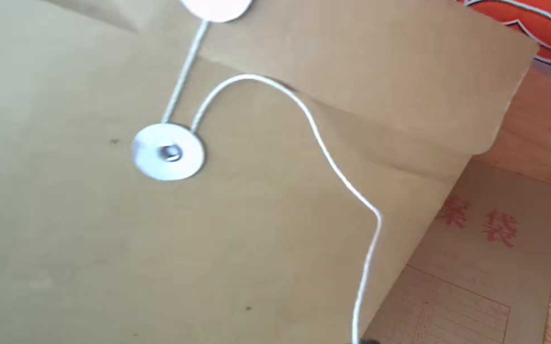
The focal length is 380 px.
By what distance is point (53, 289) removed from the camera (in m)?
0.194

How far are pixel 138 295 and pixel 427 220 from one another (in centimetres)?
13.8

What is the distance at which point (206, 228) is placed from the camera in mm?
175

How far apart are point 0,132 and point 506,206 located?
456mm

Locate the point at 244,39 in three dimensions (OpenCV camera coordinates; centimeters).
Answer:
(-0.9, -4.0, 12.6)

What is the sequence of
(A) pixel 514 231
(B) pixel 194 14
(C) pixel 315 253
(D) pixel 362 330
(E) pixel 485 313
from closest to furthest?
1. (B) pixel 194 14
2. (C) pixel 315 253
3. (D) pixel 362 330
4. (E) pixel 485 313
5. (A) pixel 514 231

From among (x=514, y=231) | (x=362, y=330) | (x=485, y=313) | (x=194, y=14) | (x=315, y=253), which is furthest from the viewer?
(x=514, y=231)

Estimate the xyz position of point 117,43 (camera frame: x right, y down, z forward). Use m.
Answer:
(-0.048, -0.038, 0.131)

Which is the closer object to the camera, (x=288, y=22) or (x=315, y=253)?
(x=288, y=22)

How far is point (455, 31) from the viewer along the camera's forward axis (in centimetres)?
12.2

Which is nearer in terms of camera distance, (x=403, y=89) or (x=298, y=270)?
(x=403, y=89)

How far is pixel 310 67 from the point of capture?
0.430 ft

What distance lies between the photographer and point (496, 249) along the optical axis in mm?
394

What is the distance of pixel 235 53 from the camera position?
0.422 feet

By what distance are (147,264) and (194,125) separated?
0.073 m

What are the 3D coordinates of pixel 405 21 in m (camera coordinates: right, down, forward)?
(0.045, -0.049, 0.121)

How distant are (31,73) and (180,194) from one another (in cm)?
6.0

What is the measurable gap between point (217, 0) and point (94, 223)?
102mm

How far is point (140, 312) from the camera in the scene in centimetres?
20.3

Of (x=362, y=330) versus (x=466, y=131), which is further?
(x=362, y=330)

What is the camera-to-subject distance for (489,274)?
1.262 ft

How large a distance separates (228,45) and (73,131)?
6.2 centimetres

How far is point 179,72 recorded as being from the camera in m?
0.134
